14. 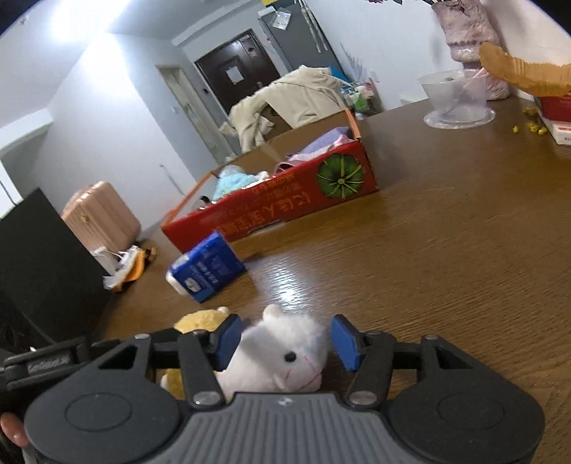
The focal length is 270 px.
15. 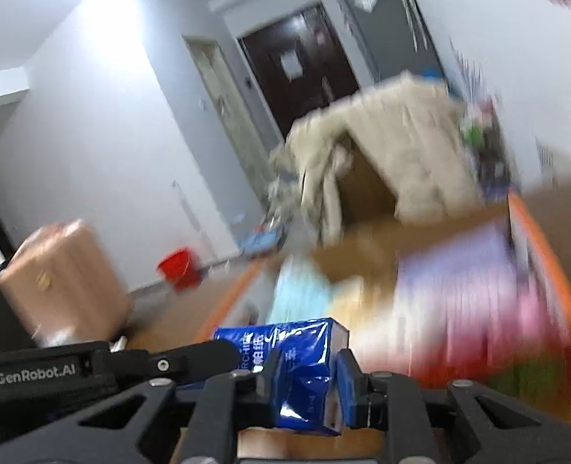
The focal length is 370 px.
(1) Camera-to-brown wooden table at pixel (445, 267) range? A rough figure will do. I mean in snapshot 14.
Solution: 0.18 m
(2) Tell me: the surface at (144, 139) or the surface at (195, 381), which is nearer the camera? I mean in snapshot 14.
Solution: The surface at (195, 381)
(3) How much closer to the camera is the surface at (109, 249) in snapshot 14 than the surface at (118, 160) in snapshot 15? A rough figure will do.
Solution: 2.24 m
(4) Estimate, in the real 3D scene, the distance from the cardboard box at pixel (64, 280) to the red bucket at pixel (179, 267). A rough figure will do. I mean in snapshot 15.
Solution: 2.49 m
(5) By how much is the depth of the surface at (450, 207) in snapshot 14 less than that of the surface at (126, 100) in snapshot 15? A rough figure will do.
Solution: 2.43 m
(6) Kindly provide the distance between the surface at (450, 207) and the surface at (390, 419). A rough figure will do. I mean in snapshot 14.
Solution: 0.24 m
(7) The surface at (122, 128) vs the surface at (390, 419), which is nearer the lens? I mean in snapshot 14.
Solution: The surface at (390, 419)
